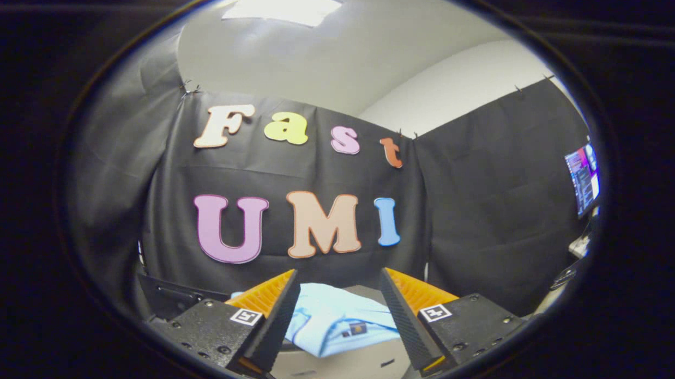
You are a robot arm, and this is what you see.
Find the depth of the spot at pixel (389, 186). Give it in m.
About 0.976m

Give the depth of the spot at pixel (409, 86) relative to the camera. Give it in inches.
About 70.1in

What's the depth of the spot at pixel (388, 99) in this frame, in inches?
About 81.0in

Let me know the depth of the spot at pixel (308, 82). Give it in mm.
About 1836mm

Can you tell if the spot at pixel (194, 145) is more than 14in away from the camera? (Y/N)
Y

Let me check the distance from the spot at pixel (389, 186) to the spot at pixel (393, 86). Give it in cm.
About 201.6cm

